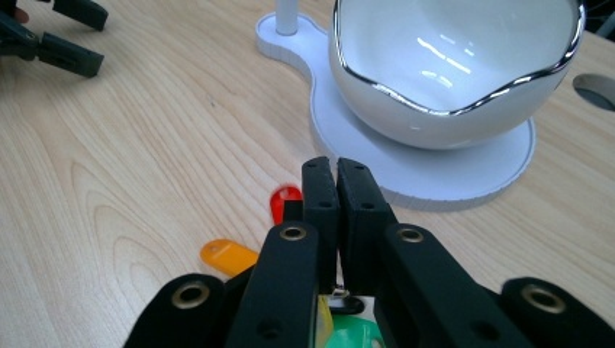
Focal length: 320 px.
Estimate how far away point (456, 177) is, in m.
0.205
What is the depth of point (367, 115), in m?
0.190
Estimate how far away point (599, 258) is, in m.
0.191
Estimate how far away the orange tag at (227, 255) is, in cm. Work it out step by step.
True size ≈ 1.7 cm
Endpoints: (221, 270), (234, 243)
Size in the image = √((234 − 221)² + (270 − 243)²) = 30 px
Distance = focal length × true size / size in the image = 320 × 1.7 / 30 = 18.1 cm
